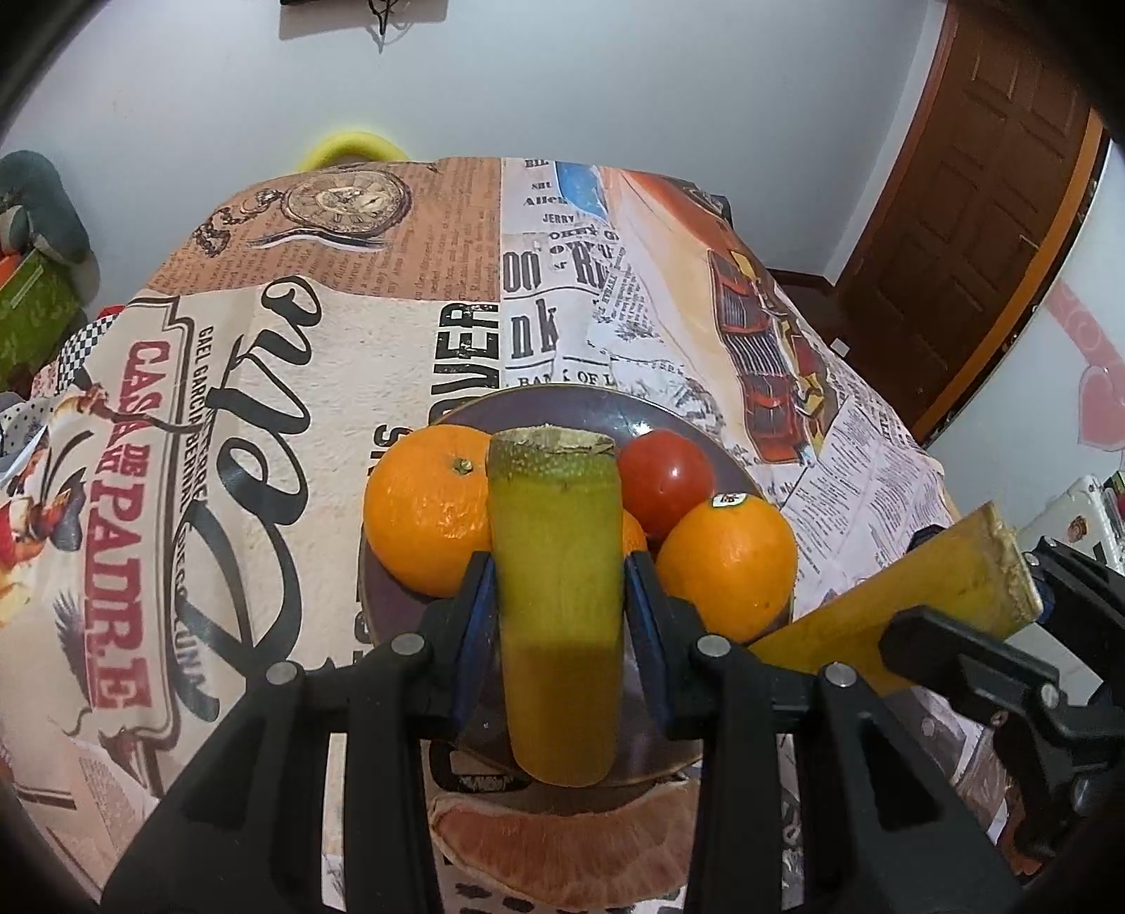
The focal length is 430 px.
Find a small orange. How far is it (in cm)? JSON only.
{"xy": [427, 490], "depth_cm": 14.0}
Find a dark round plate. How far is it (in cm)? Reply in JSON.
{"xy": [392, 610], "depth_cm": 15.1}
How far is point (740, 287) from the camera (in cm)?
36.6
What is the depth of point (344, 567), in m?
0.168
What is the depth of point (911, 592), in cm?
7.3
